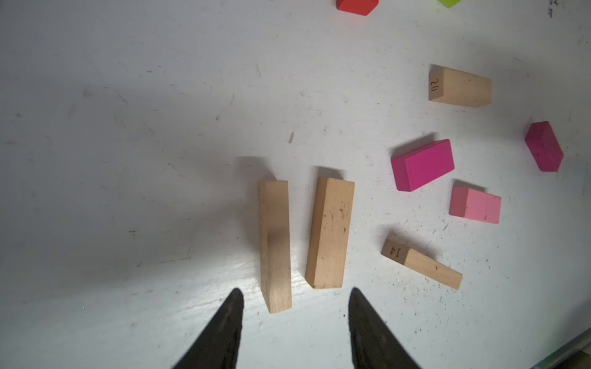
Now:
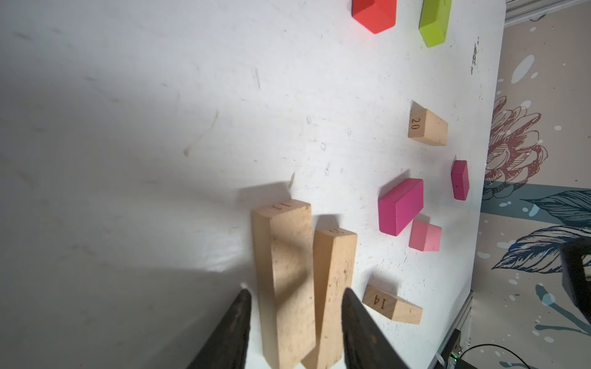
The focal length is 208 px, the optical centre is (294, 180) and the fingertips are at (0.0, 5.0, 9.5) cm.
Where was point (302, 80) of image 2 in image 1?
[293, 65]
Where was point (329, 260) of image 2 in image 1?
[324, 196]
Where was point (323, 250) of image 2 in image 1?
[321, 190]
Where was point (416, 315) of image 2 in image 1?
[449, 276]
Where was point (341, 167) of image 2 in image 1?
[340, 129]
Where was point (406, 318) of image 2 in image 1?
[429, 273]
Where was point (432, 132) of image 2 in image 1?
[456, 90]
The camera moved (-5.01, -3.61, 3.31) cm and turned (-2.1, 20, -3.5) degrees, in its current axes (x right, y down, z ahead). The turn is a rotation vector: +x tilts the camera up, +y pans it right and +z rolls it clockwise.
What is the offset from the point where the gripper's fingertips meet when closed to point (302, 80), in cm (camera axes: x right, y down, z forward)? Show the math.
Match in image 1: (293, 65)
Lens distortion: small
With the camera's turn undone = (293, 65) rotated by (2.1, -20, 3.5) degrees = (224, 45)
Parallax in x = 224 - 302 = -78 px
Pixels from centre = 224 - 294 = -70 px
Depth = (focal length * move right - pixels from centre * move ahead) / parallax = (208 * (-5.01) - (-70) * 3.31) / (-78) = (-1042.08 - (-231.7)) / (-78) = -810.38 / (-78) = 10.4 cm
Right of the camera: about 0.4 cm
Down from the camera: about -4.7 cm
Offset = (right, down, depth) - fingertips = (0.4, -4.7, 10.4) - (0.0, 5.0, 9.5) = (0.4, -9.7, 0.9) cm
If I closed now, would that point be between the fingertips? no
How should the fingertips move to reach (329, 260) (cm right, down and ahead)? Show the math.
Match in image 1: (324, 196)
Lens distortion: small
With the camera's turn undone = (324, 196) rotated by (2.1, -20, 3.5) degrees = (250, 188)
Parallax in x = 250 - 329 = -79 px
Pixels from centre = 250 - 294 = -44 px
Depth = (focal length * move right - pixels from centre * move ahead) / parallax = (208 * (-5.01) - (-44) * 3.31) / (-79) = (-1042.08 - (-145.64)) / (-79) = -896.44 / (-79) = 11.3 cm
Right of the camera: about 1.9 cm
Down from the camera: about 4.1 cm
Offset = (right, down, depth) - fingertips = (1.9, 4.1, 11.3) - (0.0, 5.0, 9.5) = (1.9, -0.9, 1.8) cm
If I closed now, would that point be between the fingertips? no
